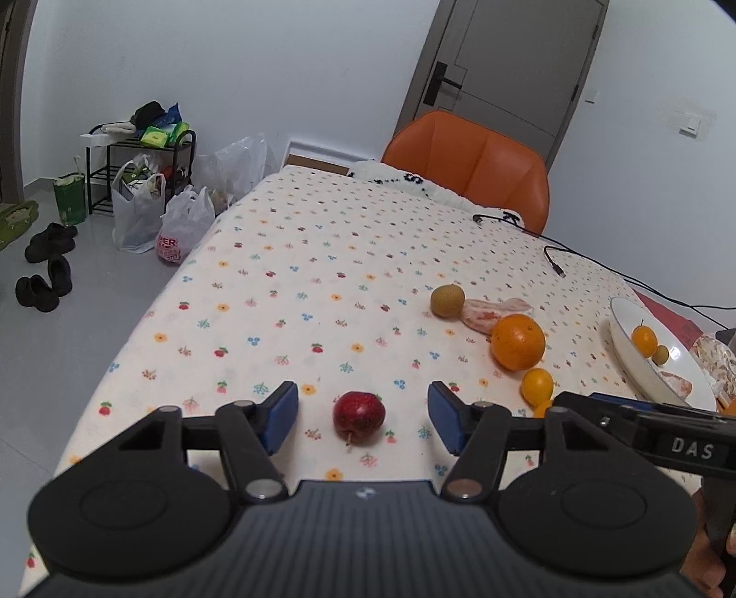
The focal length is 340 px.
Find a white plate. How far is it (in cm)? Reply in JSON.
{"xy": [645, 374], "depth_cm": 24.3}
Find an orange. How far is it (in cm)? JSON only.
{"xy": [517, 337], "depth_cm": 21.8}
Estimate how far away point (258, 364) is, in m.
0.176
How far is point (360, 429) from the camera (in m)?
0.147
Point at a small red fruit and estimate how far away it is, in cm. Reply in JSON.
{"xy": [359, 414], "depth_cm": 14.7}
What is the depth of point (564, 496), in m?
0.051
